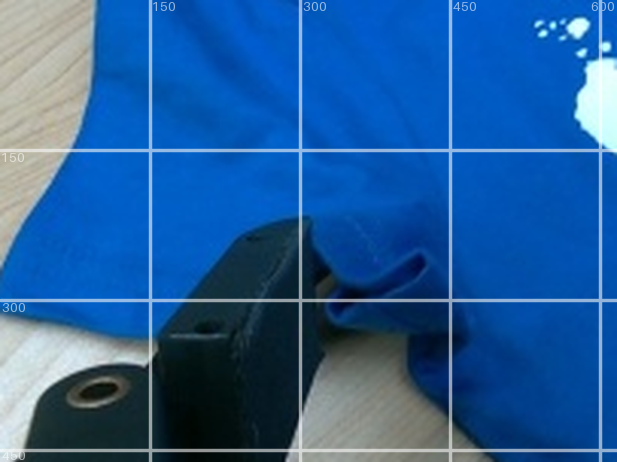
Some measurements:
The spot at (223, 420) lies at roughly 7.6cm from the camera.
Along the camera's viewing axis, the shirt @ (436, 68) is 17.7cm out.
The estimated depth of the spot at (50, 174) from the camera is 18.0cm.
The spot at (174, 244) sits 16.2cm from the camera.
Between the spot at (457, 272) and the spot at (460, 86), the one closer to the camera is the spot at (457, 272).
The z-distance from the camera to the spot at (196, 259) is 15.9cm.
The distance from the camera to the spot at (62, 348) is 15.5cm.
